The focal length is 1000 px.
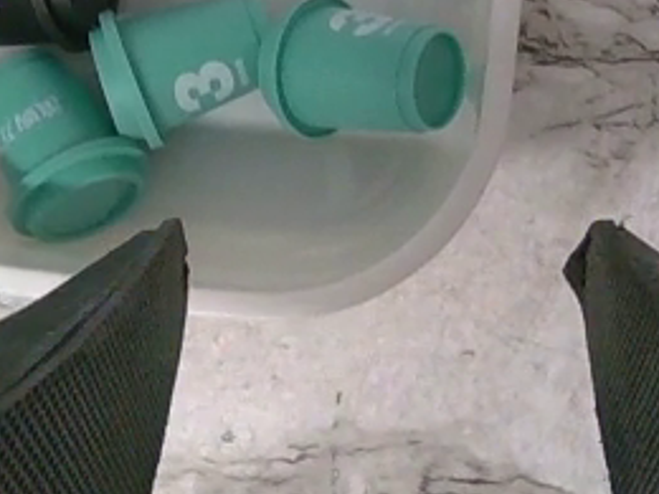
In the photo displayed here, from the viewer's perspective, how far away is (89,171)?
0.788ft

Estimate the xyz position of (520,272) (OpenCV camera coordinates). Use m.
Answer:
(0.050, 0.006, 0.261)

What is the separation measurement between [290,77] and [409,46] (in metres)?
0.031

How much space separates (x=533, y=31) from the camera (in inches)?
10.33

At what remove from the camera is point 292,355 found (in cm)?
26.8

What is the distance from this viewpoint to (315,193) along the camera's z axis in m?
0.267

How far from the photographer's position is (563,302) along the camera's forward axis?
260mm

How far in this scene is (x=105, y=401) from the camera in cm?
11.3

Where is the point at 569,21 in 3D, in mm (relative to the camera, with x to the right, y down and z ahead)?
(65, -61, 261)

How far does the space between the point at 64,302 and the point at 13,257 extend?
115 millimetres

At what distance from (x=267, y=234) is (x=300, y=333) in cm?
2.7

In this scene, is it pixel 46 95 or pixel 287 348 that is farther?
pixel 287 348

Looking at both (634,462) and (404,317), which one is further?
(404,317)

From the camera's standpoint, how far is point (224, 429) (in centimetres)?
27.0

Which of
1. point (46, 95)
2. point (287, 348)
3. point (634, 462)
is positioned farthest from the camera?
point (287, 348)

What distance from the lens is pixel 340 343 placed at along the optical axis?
0.874ft

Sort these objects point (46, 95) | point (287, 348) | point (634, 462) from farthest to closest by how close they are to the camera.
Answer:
point (287, 348), point (46, 95), point (634, 462)

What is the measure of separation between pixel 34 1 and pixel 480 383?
148 millimetres

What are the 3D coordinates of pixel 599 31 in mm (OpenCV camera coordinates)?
(73, -58, 260)

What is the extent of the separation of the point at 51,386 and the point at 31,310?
1.7 cm

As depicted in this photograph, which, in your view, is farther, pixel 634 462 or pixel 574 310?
pixel 574 310

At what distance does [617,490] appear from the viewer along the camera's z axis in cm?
13.1

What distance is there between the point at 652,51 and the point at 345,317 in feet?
0.356
